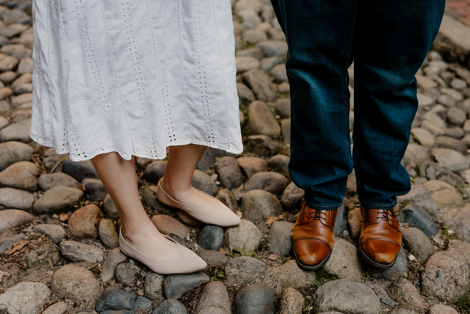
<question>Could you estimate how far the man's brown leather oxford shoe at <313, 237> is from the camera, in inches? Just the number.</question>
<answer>50</answer>
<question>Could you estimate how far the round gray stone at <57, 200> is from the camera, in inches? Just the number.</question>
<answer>56</answer>
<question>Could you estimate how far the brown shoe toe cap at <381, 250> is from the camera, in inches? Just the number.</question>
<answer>49</answer>
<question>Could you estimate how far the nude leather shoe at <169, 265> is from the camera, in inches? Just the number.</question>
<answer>48</answer>
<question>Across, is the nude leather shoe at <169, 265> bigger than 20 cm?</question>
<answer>no</answer>
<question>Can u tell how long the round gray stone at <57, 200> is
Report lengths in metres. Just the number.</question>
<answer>0.15</answer>
